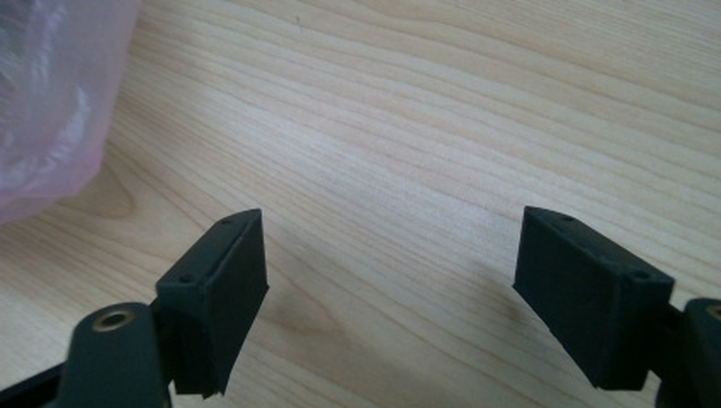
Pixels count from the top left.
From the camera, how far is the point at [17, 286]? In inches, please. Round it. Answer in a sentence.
From where the picture was taken, the point at [17, 286] is about 4 inches away.
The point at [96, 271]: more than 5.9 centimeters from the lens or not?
yes
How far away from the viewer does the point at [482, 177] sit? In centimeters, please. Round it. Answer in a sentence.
From where the picture was taken, the point at [482, 177] is about 13 centimeters away.
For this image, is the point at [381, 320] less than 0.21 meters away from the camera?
yes
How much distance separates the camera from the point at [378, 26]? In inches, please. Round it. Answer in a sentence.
From the lens, the point at [378, 26] is about 6 inches away.
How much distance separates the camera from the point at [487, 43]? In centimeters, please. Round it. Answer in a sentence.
The point at [487, 43] has a depth from the camera of 15 centimeters.
